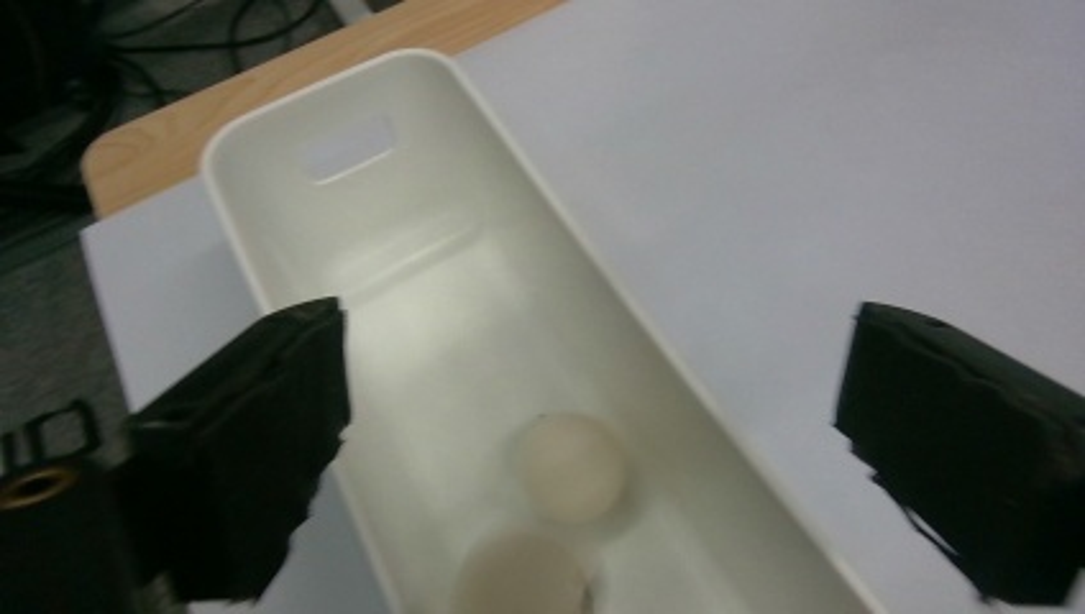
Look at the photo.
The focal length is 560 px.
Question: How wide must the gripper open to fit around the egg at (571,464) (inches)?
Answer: 1.7 in

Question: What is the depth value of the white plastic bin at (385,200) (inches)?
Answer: 10.4 in

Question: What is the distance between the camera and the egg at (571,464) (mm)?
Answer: 230 mm

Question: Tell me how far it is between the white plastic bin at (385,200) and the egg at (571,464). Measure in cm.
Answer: 14.9 cm

